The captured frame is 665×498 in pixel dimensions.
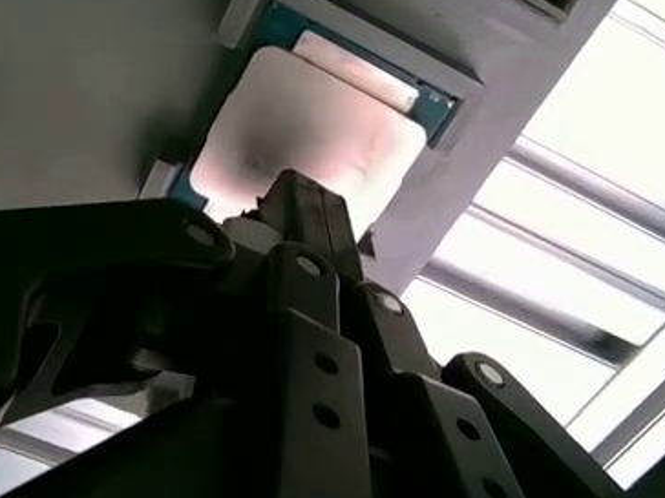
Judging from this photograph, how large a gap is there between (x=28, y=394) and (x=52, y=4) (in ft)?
0.32

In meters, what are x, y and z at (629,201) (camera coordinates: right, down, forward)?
(0.076, -0.012, 0.198)

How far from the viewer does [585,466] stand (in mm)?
107

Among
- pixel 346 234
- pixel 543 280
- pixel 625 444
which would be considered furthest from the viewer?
pixel 625 444

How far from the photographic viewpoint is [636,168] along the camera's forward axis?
19.3 cm

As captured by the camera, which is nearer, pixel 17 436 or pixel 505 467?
pixel 505 467

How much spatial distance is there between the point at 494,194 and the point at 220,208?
0.07m

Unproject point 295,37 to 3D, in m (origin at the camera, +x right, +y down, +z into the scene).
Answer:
(-0.008, -0.044, 0.151)

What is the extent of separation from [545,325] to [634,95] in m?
0.07

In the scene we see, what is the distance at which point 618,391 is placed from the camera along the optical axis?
0.759 feet

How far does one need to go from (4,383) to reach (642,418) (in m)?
0.22

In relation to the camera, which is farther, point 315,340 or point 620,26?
point 620,26

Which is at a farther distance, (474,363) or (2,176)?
(2,176)

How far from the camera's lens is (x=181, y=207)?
116mm

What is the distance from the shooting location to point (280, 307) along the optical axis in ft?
0.34

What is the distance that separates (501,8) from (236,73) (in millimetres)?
59

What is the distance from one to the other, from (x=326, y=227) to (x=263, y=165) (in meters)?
0.03

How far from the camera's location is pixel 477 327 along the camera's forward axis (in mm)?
216

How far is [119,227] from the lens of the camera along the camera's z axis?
4.05 inches

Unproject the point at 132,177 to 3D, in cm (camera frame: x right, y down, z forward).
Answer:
(-5.0, -1.8, 17.7)

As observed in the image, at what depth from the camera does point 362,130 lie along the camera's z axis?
0.16 meters

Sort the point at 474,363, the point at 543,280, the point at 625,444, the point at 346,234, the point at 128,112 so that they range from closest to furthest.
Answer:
1. the point at 474,363
2. the point at 346,234
3. the point at 128,112
4. the point at 543,280
5. the point at 625,444

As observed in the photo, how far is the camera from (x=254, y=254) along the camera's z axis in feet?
0.41
